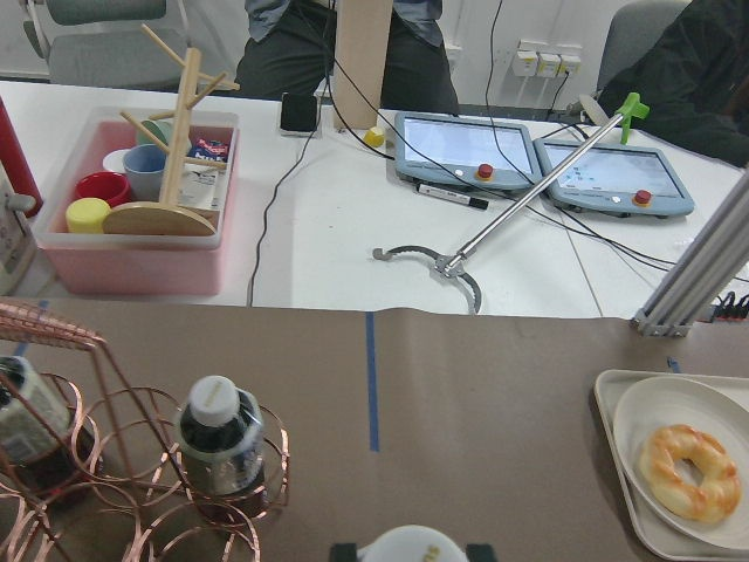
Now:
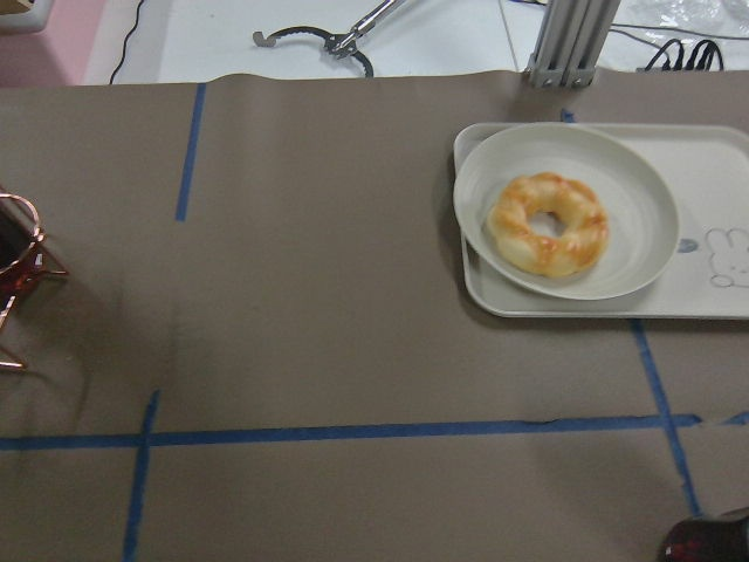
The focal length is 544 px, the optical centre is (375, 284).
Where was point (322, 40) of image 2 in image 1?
[432, 259]
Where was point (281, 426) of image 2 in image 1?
out of view
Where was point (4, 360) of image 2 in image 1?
out of view
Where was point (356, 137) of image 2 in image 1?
[506, 372]
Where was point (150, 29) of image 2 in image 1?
[277, 235]
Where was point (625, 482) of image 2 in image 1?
out of view
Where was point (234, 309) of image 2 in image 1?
out of view
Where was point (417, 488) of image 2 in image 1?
out of view
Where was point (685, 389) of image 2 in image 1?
out of view
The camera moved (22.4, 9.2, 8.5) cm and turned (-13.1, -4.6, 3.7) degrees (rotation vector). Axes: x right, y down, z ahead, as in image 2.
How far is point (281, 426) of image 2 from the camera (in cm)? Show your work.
Match in image 1: out of view, so can't triangulate
Estimated depth ≈ 41.3 cm
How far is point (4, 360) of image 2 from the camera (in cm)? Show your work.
Match in image 1: out of view, so can't triangulate
Estimated depth ≈ 44.9 cm
